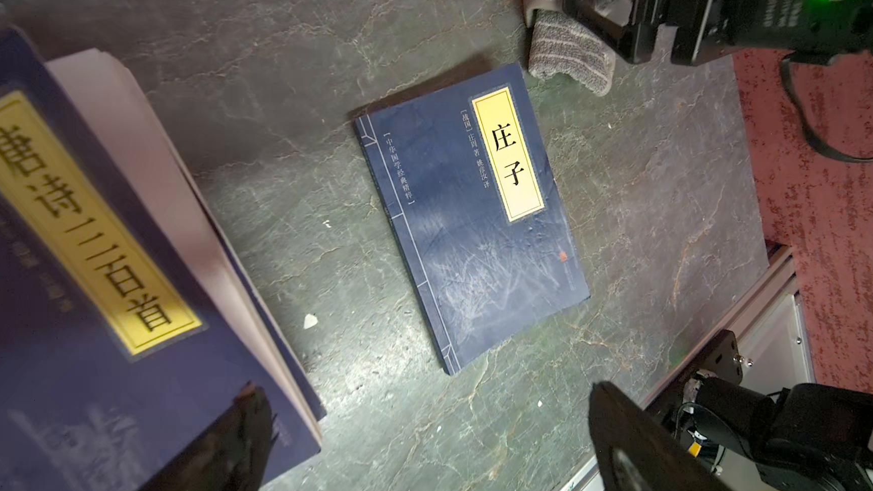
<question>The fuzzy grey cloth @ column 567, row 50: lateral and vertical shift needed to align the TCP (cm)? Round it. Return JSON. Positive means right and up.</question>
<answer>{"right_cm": 11, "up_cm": 7}</answer>
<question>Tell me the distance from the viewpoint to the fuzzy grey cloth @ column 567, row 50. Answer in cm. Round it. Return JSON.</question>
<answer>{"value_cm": 28}</answer>
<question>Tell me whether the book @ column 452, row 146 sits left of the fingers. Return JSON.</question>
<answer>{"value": false}</answer>
